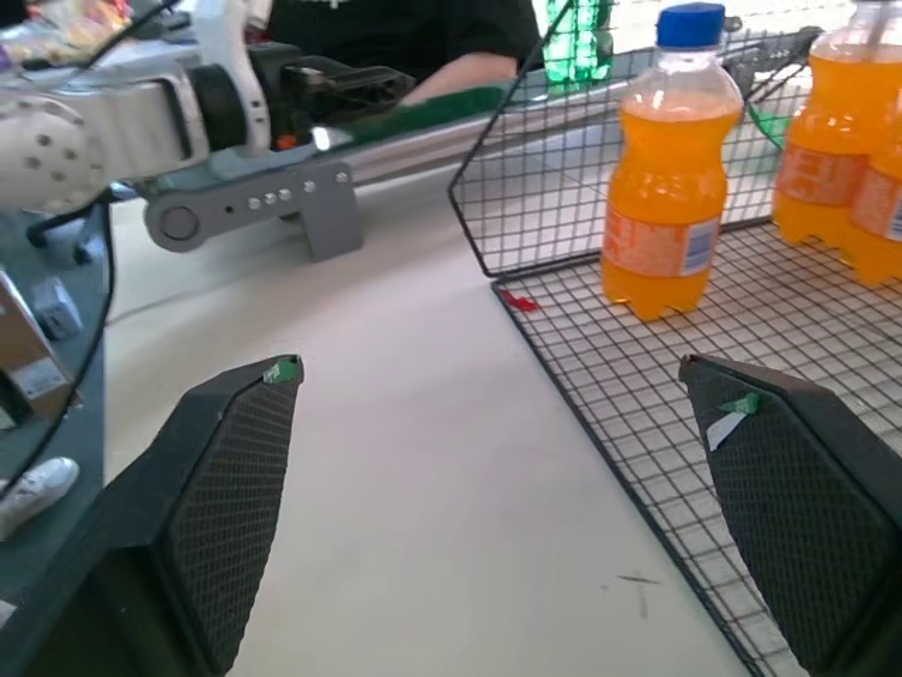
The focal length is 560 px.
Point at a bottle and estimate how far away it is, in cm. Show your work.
Position in the image: (681, 106)
Endpoints: (625, 152), (724, 170)
Apparent size = √((724 - 625)² + (170 - 152)²) = 101 px
True size ≈ 5.1 cm
Depth = focal length × true size / apparent size = 560 × 5.1 / 101 = 28.3 cm
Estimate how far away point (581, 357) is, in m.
0.303
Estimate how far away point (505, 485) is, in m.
0.242
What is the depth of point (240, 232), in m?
0.475
